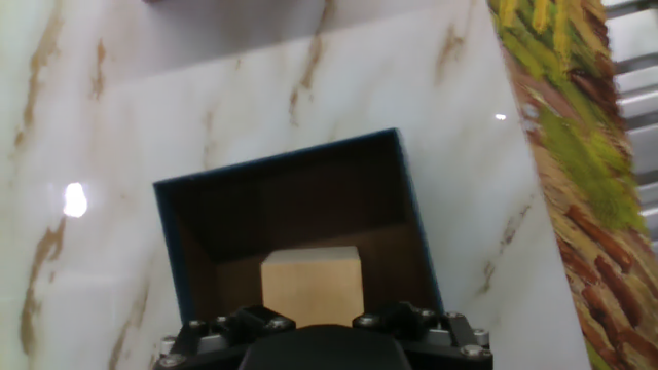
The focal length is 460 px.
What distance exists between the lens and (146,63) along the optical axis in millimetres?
342

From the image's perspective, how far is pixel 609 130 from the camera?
1.087 ft

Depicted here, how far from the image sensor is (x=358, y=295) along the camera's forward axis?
0.27m

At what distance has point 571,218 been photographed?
331 millimetres

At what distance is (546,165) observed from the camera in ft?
1.09

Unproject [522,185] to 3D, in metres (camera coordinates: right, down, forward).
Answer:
(0.136, 0.004, 0.332)

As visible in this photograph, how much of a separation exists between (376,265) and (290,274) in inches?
3.22

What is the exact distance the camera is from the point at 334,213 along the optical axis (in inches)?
13.15

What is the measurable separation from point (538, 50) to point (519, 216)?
0.12 m

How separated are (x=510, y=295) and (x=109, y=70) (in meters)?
0.33

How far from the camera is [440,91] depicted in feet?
1.10

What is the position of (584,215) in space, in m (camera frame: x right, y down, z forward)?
(0.179, 0.025, 0.331)

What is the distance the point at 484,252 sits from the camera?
332 mm

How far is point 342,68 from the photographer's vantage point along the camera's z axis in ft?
1.11

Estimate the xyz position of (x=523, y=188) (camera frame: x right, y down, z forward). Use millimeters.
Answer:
(136, 6, 332)

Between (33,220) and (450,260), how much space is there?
306 mm

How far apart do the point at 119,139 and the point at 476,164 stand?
26.0 centimetres

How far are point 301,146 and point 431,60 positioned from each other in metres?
0.11
